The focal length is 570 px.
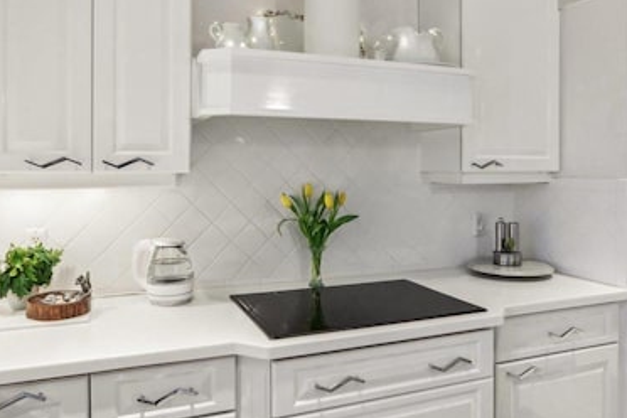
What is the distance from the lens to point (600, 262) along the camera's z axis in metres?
2.35

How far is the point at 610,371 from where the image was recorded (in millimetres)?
2262

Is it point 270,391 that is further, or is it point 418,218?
point 418,218

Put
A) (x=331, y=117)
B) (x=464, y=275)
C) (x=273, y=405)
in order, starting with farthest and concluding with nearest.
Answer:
(x=464, y=275), (x=331, y=117), (x=273, y=405)

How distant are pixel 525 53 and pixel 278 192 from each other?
1.20 meters

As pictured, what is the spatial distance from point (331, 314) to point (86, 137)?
0.94 meters

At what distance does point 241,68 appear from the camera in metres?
1.81

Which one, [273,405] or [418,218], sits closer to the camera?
[273,405]

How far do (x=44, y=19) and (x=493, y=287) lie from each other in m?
1.87

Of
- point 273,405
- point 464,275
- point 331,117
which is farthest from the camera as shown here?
point 464,275

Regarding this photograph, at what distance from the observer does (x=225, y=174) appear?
2256 millimetres

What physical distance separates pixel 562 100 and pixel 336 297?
1.33 m

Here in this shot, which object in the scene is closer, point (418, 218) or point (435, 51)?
point (435, 51)

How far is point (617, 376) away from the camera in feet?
7.50

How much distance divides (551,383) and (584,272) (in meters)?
0.55

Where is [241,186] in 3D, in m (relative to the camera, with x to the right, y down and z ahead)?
(-0.28, -0.09, 2.29)

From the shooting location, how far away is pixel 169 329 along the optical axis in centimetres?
175

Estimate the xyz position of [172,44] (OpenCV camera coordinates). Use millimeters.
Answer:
(-450, -529, 1820)

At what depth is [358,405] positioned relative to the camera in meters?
1.77

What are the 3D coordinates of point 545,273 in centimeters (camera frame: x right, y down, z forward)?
(98, 27, 241)

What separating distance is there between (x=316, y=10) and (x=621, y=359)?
1817 millimetres

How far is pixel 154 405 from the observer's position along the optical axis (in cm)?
159

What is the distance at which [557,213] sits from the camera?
8.37 ft
